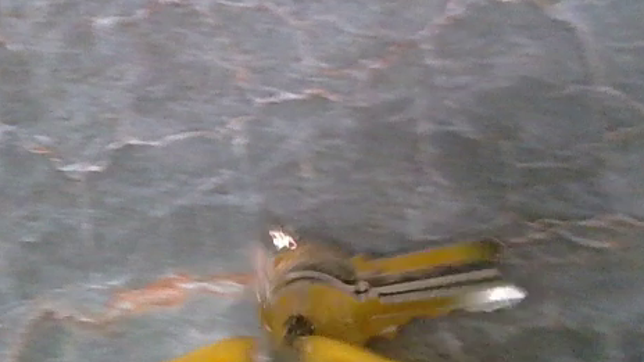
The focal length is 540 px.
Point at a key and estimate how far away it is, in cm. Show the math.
Pixel: (386, 289)
Edges: (260, 284), (523, 298)
Size in pixels = sqrt((523 - 260)^2 + (298 - 284)^2) = 263 px
Physical size: about 4.4 cm
Distance = focal length * physical size / size in pixels = 540 * 4.4 / 263 = 9.0 cm
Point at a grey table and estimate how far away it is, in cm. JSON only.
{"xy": [108, 39], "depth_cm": 11.2}
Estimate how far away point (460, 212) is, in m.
0.09
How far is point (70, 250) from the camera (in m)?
0.12
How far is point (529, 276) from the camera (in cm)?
8.2
